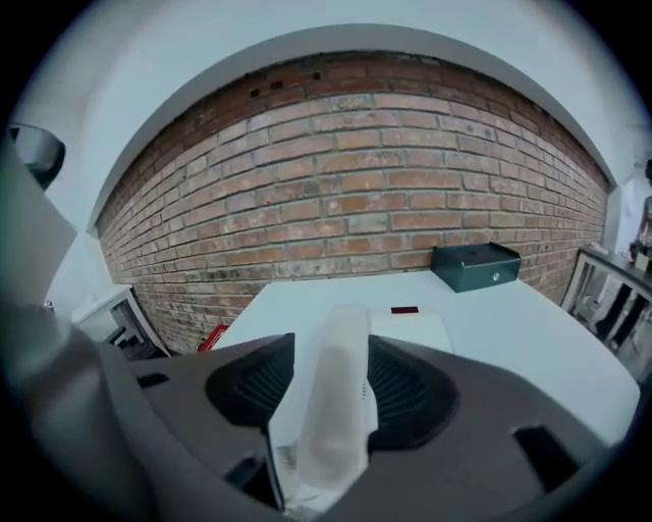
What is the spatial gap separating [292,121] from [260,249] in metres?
0.402

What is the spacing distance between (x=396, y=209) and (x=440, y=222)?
0.148 meters

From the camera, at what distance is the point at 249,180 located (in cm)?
41.2

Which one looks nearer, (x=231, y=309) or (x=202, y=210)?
(x=202, y=210)

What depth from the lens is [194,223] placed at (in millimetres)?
480

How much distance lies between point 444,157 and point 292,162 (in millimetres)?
438

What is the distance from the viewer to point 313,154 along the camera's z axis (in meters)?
0.373

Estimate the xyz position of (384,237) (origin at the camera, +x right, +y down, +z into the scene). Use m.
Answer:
(0.165, -0.069, 0.430)

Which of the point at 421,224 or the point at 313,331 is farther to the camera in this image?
the point at 421,224

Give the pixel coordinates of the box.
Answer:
[476, 266]

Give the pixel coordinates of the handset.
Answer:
(341, 399)

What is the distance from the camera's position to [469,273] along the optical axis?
289 mm

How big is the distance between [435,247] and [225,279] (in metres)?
0.756

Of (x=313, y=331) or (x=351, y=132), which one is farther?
(x=351, y=132)

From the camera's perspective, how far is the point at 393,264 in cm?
45.5

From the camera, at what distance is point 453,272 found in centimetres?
32.5

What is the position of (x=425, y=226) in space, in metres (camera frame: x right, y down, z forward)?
(0.288, -0.100, 0.406)

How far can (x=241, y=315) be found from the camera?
13.92 inches

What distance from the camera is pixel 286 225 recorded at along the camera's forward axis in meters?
0.449
